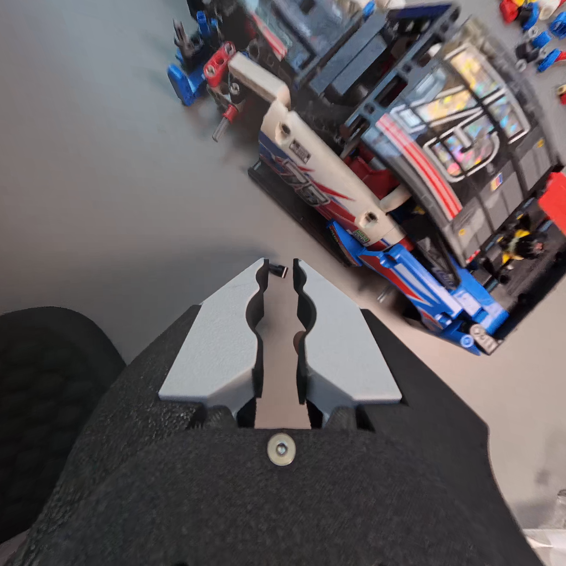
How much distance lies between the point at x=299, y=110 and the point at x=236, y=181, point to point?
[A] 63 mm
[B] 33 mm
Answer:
[A]
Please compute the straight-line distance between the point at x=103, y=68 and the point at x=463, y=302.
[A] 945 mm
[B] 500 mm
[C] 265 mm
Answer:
[C]
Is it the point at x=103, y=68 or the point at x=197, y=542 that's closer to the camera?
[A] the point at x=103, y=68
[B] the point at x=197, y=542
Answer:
[B]
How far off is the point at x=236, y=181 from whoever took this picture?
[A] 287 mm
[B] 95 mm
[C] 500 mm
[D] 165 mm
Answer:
[D]
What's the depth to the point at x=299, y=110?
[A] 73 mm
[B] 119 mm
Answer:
[B]
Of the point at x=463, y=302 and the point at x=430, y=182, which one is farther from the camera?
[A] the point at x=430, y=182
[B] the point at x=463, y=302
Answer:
[B]
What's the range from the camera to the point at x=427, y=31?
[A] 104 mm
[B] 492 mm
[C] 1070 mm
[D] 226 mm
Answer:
[A]
